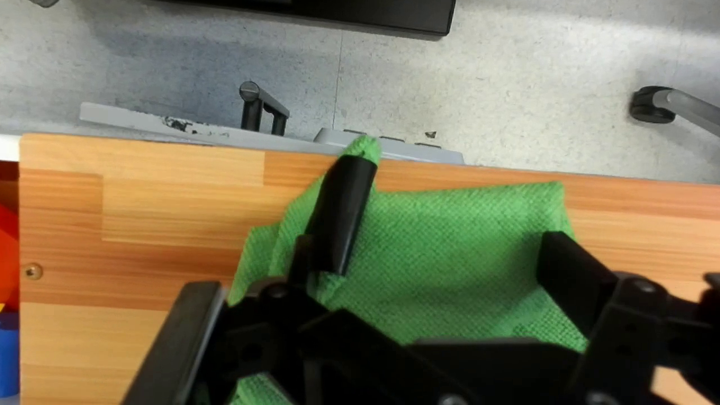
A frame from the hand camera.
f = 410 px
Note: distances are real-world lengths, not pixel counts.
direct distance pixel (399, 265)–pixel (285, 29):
26.5 inches
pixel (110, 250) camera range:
7.4 inches
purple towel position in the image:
not visible
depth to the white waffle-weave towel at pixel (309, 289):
not visible
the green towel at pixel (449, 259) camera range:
6.7 inches
